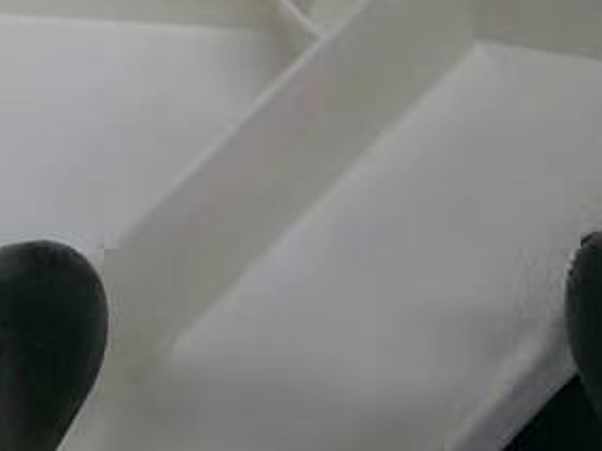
Which is further into the scene, the spot at pixel (596, 394) or the spot at pixel (473, 52)?
the spot at pixel (473, 52)
Now determine: the spot at pixel (496, 47) or the spot at pixel (181, 447), which is farther from the camera?
the spot at pixel (496, 47)
The spot at pixel (198, 375) is less than 25 cm from camera, true?
yes
Which has the larger distance to the camera, the spot at pixel (26, 305) or the spot at pixel (400, 41)?
the spot at pixel (400, 41)
Between the spot at pixel (400, 41) and the spot at pixel (596, 394), what's the distance, in centimetres?
7.4 cm
Estimate how far the spot at pixel (496, 47) lies from the spot at pixel (26, 305) in the physical scene. Report lengths in centimetres.
10.3 cm
Tell me the distance between the spot at pixel (473, 52) and the spot at pixel (198, 375). Report lengths in centimetres.
7.4 cm
